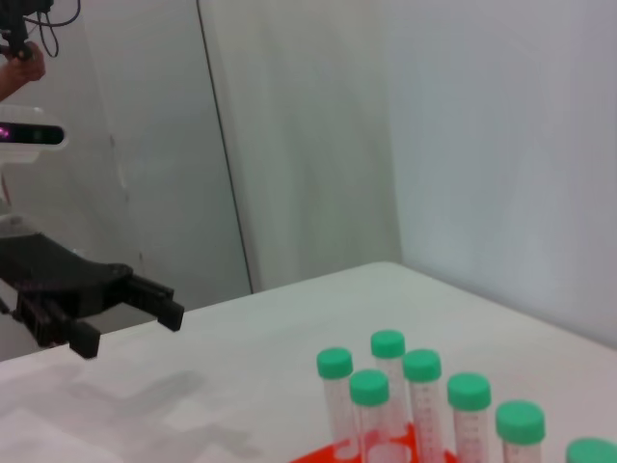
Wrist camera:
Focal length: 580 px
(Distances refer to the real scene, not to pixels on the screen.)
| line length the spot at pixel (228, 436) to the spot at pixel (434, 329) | 11 inches. |
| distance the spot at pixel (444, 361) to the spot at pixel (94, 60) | 55 inches. |
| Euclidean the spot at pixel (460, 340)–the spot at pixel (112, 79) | 53 inches. |
